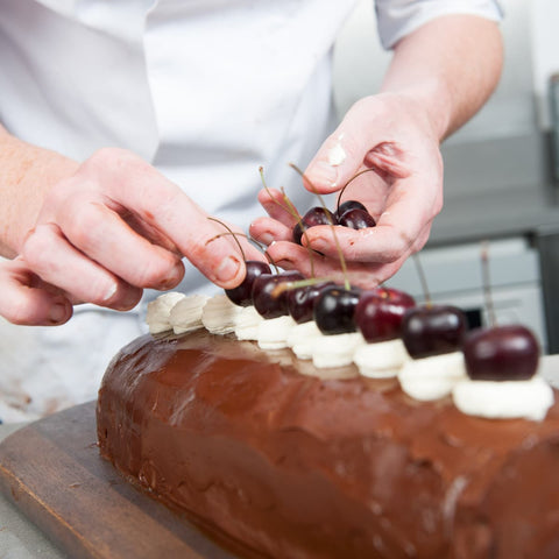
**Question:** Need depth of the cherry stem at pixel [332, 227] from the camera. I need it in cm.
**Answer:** roughly 47.8 cm

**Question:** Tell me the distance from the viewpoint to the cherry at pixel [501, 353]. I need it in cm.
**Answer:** roughly 38.2 cm

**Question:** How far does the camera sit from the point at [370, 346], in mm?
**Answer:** roughly 433 mm

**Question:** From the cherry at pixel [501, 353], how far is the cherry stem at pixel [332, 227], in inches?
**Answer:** roughly 4.6 in

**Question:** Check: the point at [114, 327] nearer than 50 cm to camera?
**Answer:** no

